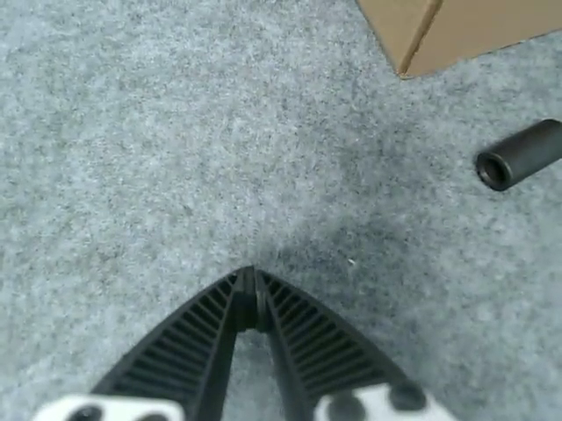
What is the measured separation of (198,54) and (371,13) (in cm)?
8.3

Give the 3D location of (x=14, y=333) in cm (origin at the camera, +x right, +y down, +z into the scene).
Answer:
(-9.8, 4.6, 14.7)

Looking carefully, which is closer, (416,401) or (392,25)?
(416,401)

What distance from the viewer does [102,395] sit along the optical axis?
7.7 centimetres

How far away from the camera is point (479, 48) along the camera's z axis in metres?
0.18

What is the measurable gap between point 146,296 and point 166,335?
0.06 m

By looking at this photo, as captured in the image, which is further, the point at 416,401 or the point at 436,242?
the point at 436,242

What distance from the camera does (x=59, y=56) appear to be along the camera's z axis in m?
0.18

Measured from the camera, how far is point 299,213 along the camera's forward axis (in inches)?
6.47

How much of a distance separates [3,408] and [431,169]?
189mm

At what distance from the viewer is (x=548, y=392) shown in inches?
5.81

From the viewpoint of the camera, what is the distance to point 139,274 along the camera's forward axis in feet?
0.51

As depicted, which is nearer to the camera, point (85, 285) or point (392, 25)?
point (85, 285)

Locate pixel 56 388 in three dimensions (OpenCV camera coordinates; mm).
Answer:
(-80, 63, 142)

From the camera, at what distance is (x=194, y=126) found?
0.570ft

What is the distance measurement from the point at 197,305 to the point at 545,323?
136 mm

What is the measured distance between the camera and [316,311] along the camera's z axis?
0.351ft

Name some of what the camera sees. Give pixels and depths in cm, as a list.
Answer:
- loose black sleeve [520, 153]: 15.8 cm
